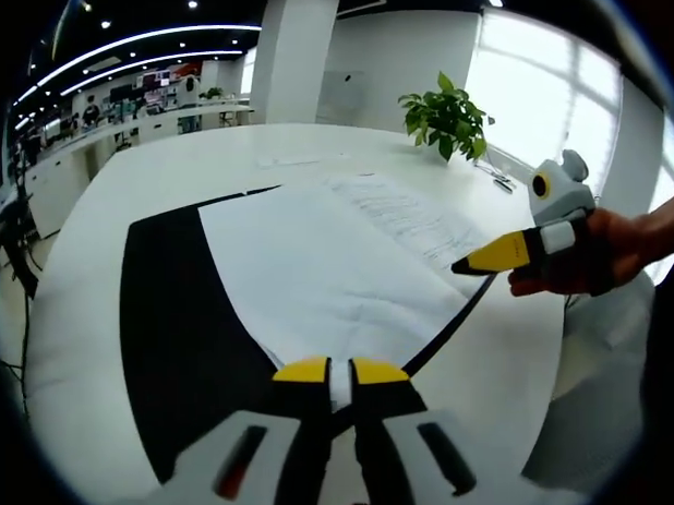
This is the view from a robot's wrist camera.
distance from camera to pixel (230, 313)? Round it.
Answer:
about 16 cm
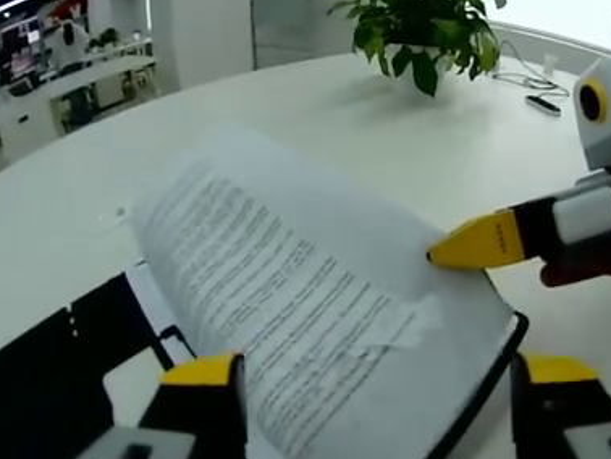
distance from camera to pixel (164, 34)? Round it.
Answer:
about 231 cm
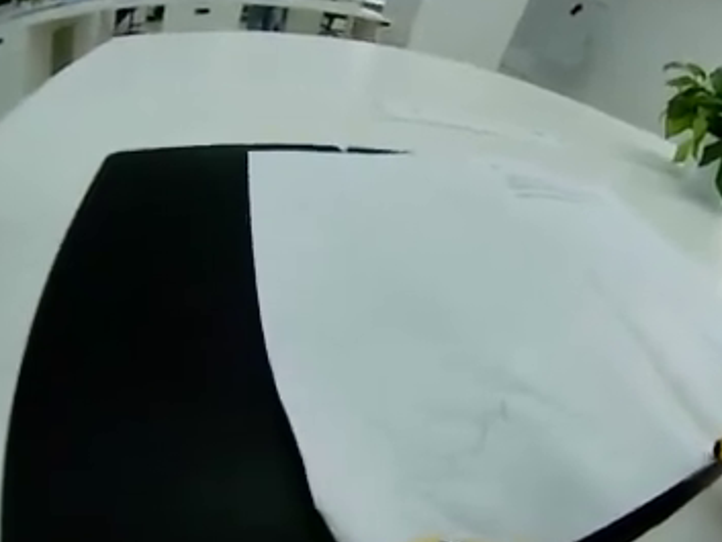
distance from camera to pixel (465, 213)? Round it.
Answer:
about 28 cm
